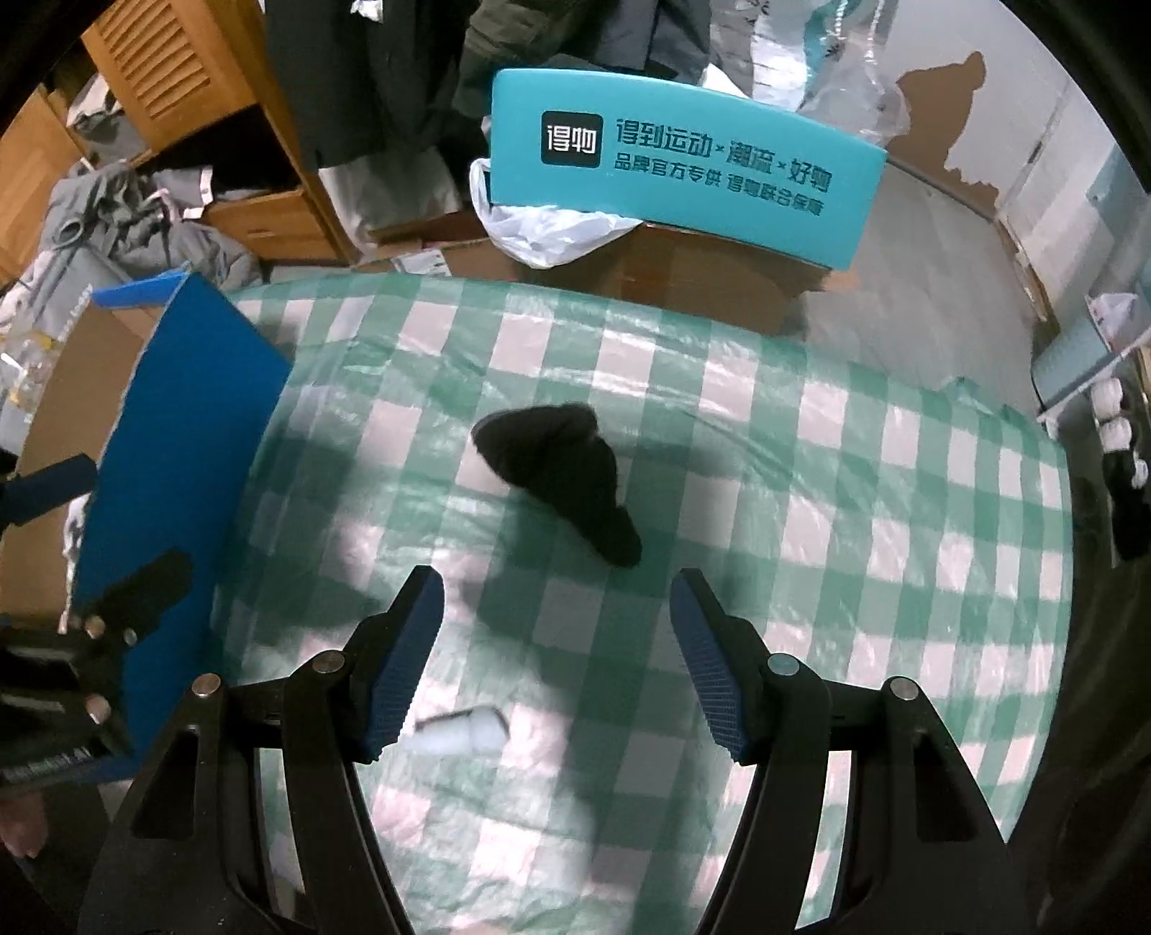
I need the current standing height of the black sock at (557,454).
roughly 0.038 m

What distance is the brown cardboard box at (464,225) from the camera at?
roughly 0.626 m

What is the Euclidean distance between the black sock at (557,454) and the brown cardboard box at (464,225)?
roughly 0.588 m

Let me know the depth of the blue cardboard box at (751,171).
roughly 0.285 m

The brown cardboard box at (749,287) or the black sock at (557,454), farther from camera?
the brown cardboard box

